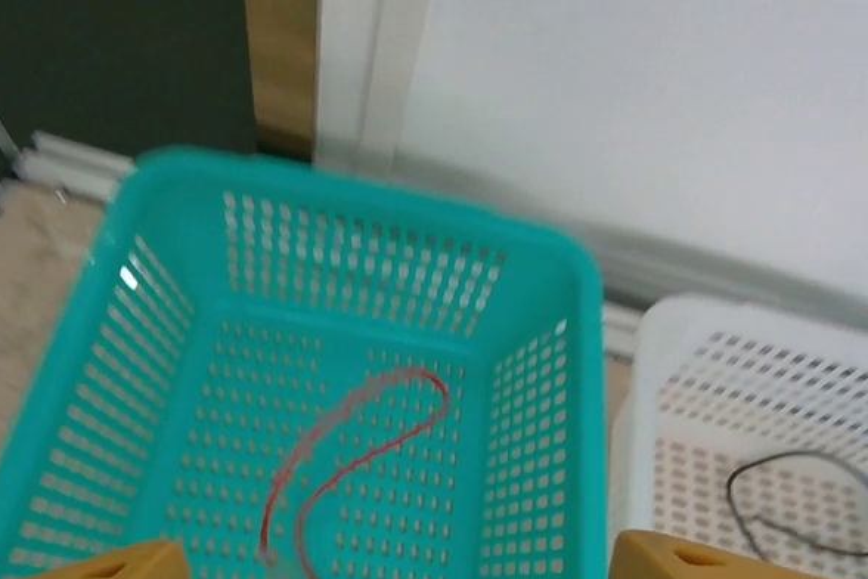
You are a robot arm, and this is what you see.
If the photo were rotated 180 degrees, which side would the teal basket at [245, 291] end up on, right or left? right
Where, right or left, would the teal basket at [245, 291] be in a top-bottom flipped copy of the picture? left
